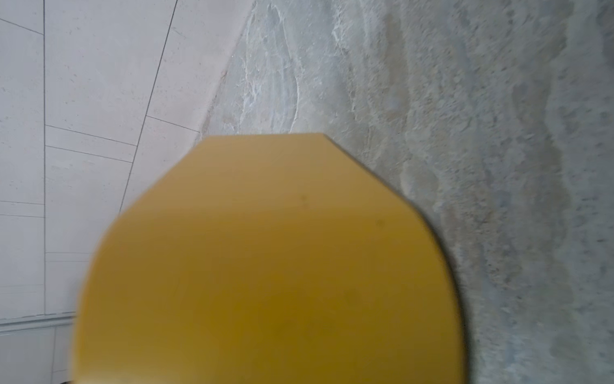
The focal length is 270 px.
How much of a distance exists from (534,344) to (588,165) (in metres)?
0.07

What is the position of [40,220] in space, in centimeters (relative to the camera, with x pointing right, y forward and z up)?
(-50.1, 45.0, -4.7)

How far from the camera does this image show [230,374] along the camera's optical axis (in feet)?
0.26

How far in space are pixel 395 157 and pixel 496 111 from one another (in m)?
0.05

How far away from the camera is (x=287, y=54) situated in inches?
10.59

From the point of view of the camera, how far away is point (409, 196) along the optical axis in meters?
0.17

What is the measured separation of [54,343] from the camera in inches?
27.12

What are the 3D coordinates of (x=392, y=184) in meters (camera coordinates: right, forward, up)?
(0.050, 0.176, 0.003)

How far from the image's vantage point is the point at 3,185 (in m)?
0.38

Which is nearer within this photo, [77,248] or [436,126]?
[436,126]

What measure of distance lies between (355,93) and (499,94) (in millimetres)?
87

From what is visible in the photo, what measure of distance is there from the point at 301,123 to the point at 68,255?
63.8 centimetres

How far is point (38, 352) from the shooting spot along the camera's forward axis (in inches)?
25.86

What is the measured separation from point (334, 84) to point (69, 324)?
1.02 m

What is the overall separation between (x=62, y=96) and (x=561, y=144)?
48.2cm

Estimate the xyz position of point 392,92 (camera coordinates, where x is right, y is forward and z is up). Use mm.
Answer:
(52, 184, 57)

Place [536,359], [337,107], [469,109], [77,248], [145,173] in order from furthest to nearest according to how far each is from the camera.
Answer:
[77,248], [145,173], [337,107], [469,109], [536,359]

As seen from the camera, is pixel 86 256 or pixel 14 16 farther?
pixel 86 256

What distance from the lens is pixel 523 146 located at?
0.13 meters

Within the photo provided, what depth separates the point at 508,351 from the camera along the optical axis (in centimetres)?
12.5

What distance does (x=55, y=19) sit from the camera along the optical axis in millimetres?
280

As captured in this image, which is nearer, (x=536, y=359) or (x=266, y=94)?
(x=536, y=359)

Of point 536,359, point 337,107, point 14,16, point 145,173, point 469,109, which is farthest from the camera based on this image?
point 145,173
